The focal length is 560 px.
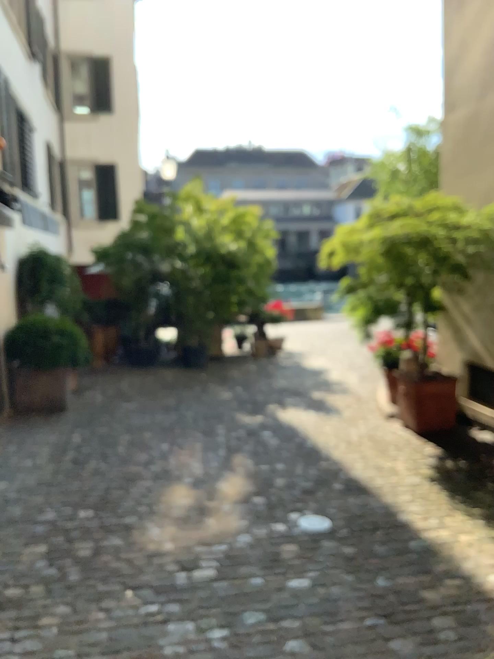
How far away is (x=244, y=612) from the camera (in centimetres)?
246

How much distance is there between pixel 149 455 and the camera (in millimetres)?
4832

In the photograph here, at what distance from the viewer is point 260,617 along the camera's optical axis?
95.4 inches

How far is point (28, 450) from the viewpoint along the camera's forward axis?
16.2 ft

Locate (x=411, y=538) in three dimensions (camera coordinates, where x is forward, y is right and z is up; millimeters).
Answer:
(3191, 935, -1202)

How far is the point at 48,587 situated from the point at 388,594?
5.33ft

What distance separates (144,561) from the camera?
294 centimetres

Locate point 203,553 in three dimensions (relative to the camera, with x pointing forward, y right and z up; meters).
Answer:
(3.03, -0.24, -1.22)

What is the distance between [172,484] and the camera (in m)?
4.13

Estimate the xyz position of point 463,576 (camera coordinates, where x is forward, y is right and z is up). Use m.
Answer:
(2.78, 1.07, -1.24)

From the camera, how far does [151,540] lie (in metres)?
3.19

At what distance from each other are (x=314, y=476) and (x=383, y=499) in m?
0.66

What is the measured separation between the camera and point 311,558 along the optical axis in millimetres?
2955

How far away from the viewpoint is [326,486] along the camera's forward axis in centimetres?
405

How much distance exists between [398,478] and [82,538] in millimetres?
2262
